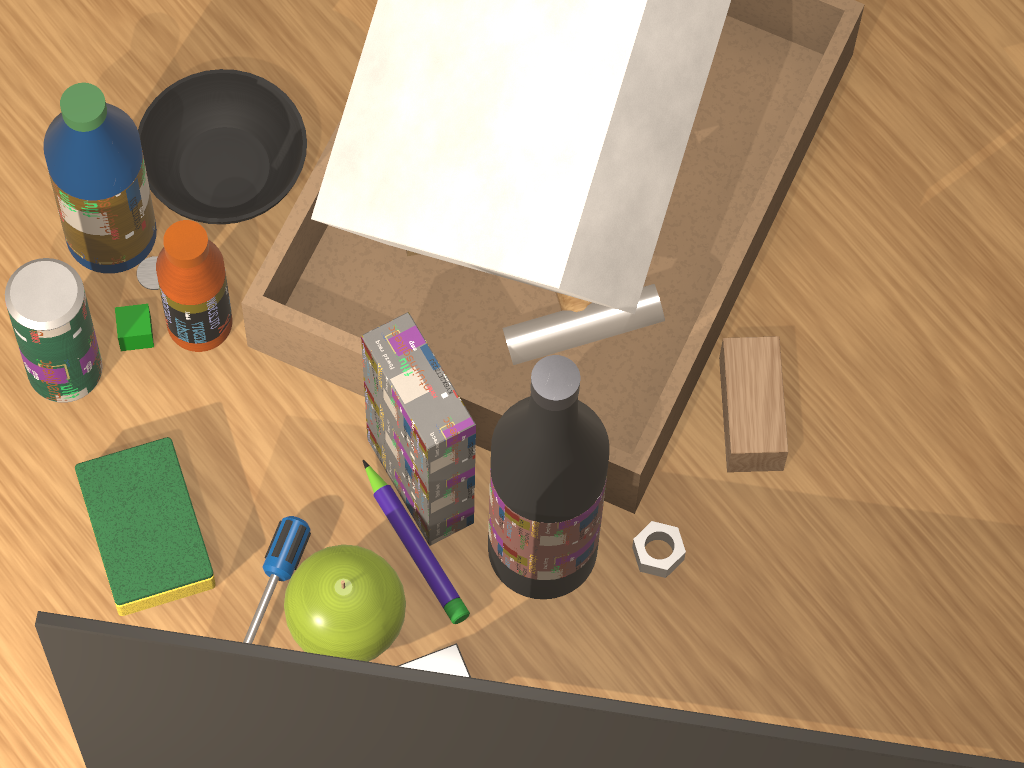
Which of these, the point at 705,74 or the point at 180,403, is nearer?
the point at 705,74

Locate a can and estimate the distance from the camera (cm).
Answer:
(54,329), 218.8 cm

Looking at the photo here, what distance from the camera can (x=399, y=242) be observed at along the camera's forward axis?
2199 mm

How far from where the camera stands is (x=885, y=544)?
2277 millimetres

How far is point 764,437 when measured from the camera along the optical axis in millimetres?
2267

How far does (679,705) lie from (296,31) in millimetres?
585

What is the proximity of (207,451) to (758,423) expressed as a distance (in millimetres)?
385

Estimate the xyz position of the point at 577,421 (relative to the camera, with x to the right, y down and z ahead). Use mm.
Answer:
(41, 23, 2049)

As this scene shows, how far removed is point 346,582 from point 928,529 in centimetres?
41.3

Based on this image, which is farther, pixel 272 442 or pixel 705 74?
pixel 272 442

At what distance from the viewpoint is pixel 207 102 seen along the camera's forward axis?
7.813 feet

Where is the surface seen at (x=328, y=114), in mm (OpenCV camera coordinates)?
(-134, -197, 2399)

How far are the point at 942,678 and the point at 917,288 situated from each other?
0.292m

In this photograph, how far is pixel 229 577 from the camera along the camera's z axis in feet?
7.410

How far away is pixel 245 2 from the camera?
2434 mm

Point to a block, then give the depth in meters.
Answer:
(134,327), 2.304 meters

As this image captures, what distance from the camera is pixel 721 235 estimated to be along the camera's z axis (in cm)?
236.3

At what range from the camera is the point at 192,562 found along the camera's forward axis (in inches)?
87.84
